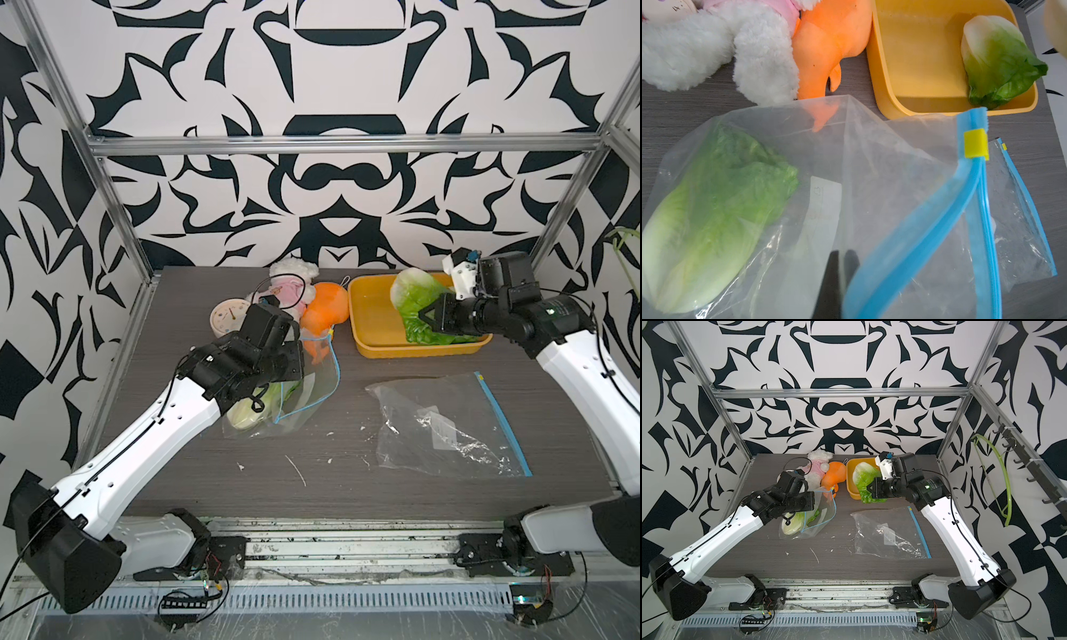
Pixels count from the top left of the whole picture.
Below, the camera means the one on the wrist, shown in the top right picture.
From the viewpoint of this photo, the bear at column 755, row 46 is 0.205m away.
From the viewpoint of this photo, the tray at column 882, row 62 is 0.310m away.
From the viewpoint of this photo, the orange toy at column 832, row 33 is 0.279m away.
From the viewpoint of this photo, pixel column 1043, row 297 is 0.463m away.
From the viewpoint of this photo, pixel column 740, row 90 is 0.206m away.
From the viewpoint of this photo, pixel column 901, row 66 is 0.409m away.
